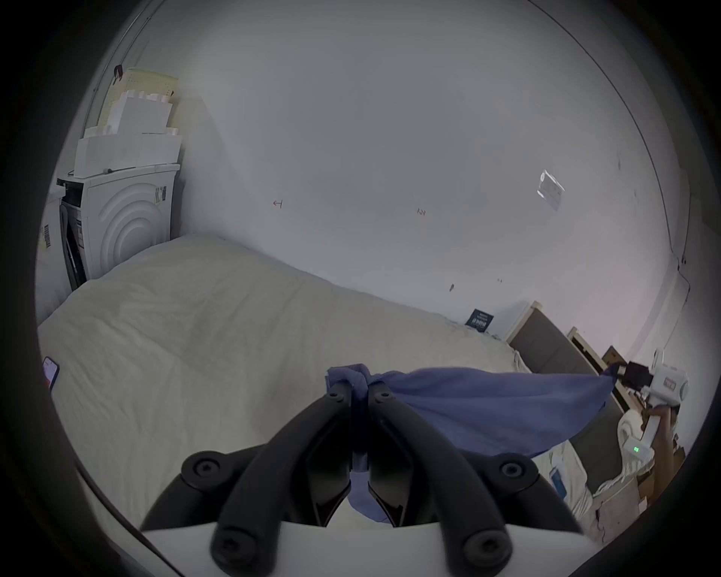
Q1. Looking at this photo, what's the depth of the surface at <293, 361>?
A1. 0.535 meters

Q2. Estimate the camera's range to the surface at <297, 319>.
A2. 0.689 meters

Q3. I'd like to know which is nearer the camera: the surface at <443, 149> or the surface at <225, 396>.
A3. The surface at <225, 396>

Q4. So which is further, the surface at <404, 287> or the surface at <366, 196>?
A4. The surface at <404, 287>

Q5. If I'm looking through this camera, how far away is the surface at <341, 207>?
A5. 0.926 meters

